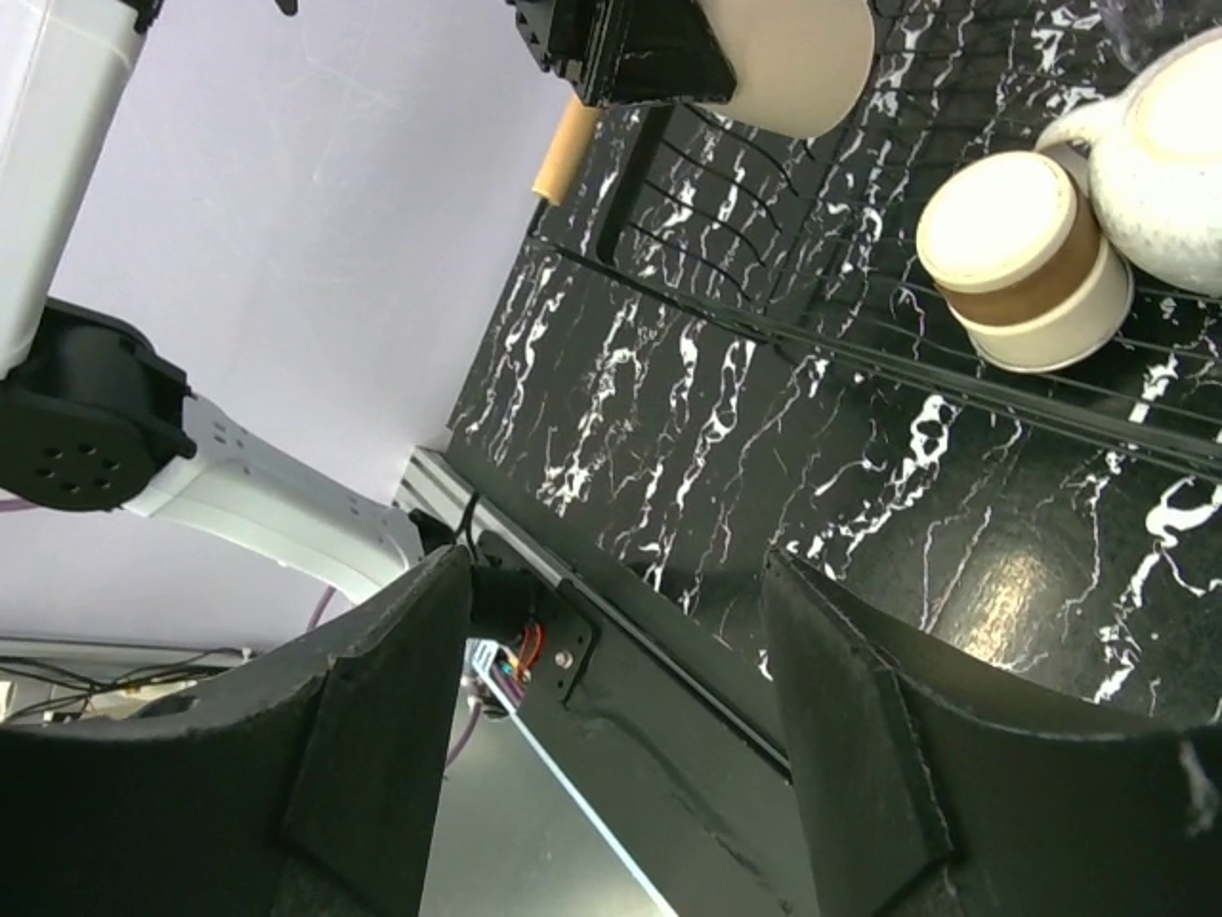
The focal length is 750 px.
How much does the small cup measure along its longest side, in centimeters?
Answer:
Looks like 10.7 cm.
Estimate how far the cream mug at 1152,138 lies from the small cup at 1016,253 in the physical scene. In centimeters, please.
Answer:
The distance is about 6.0 cm.
